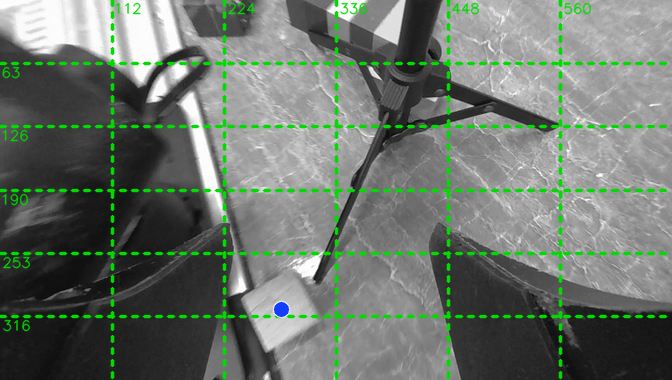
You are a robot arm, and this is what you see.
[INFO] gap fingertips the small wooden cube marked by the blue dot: 5.3 centimetres
